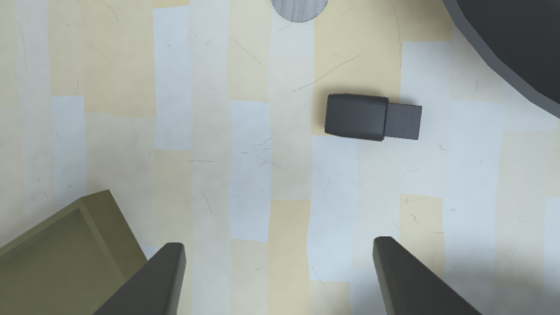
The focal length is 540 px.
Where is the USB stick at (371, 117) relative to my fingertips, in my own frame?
Right: 3.3 cm, then up: 0.9 cm, then forward: 6.0 cm.
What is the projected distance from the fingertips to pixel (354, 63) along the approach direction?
7.9 cm.
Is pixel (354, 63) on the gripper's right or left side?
Right.
